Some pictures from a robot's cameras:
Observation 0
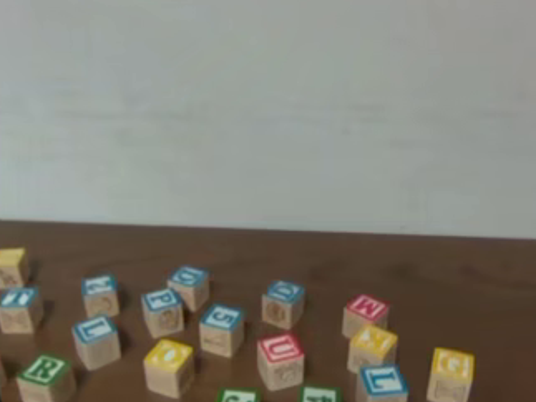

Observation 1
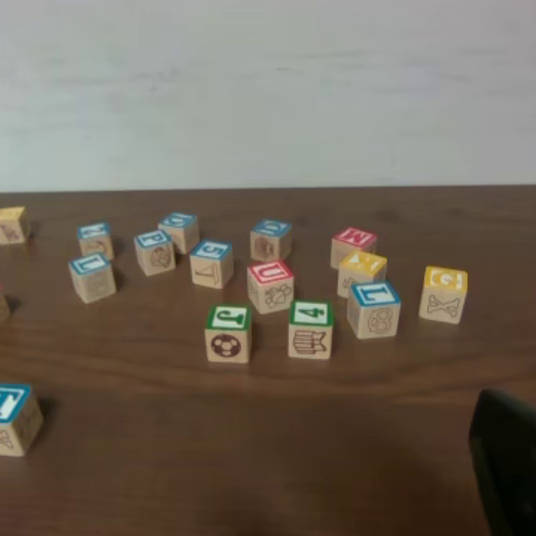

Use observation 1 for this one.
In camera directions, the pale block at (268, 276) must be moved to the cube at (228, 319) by 33 mm to the left, 30 mm down and 43 mm back.
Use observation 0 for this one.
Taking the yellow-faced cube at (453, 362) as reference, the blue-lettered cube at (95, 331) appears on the left side in the photo.
